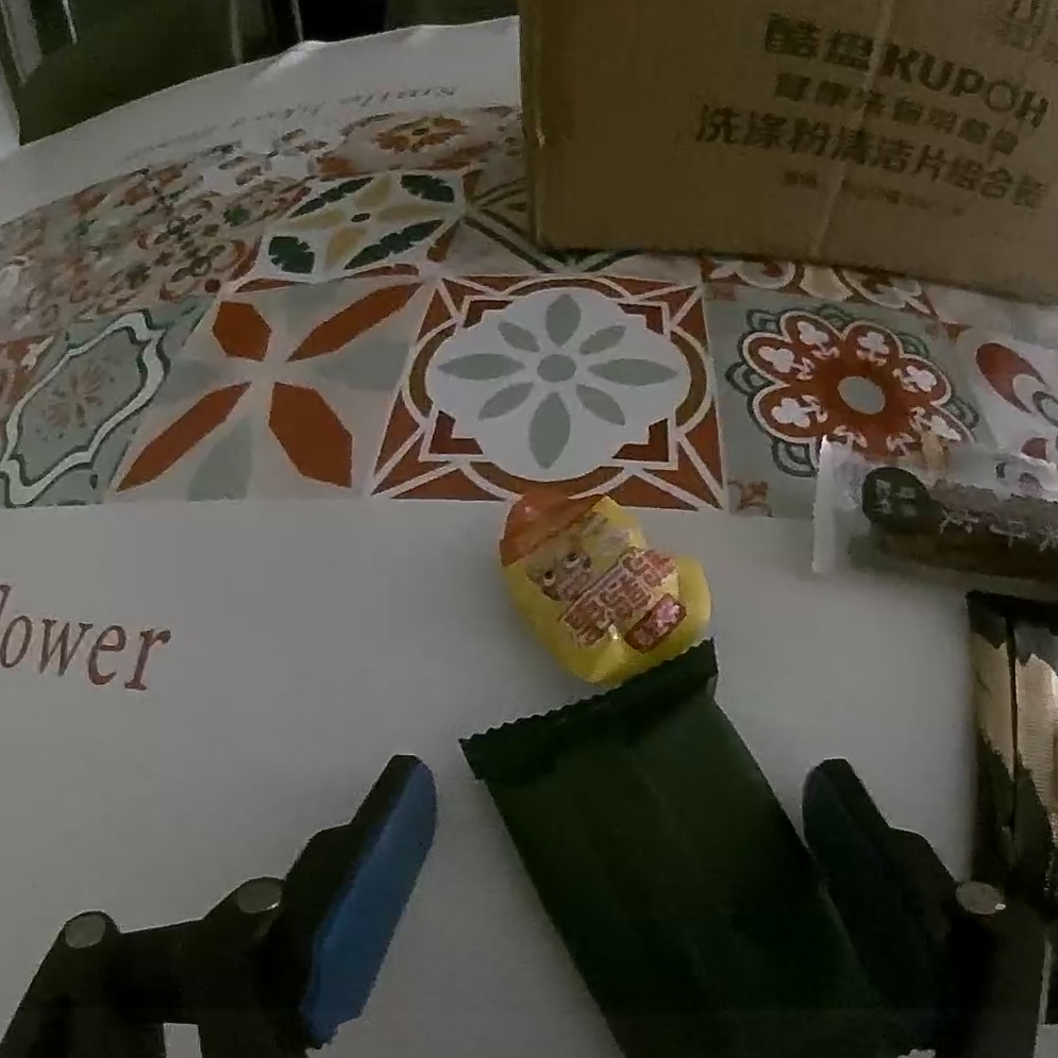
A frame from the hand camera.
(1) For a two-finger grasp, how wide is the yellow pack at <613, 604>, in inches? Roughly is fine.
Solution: 1 inch.
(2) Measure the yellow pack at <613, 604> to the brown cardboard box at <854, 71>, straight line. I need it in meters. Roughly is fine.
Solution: 0.17 meters.
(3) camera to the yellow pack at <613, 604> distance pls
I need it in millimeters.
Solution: 124 millimeters.
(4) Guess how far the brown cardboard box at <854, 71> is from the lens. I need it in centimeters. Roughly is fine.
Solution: 14 centimeters.
